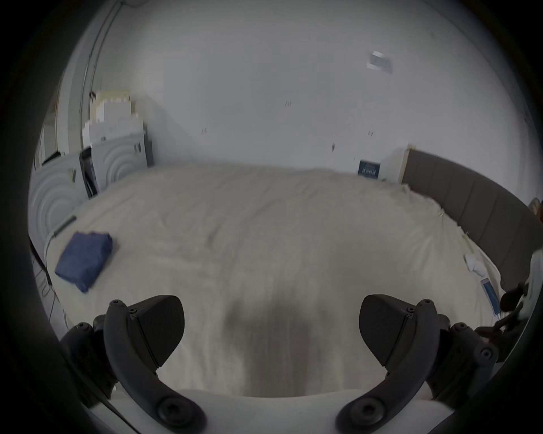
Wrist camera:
[request] In this picture, how far from the camera is the surface at [241, 226]? Answer in mm. A rough figure will do.
[reply] 397mm
[request] Depth estimate for the surface at [321, 171], please. Answer in mm. A rough figure will do.
[reply] 976mm
[request] Which one's further back, the surface at [260, 211] or the surface at [238, 133]?
[reply] the surface at [238, 133]
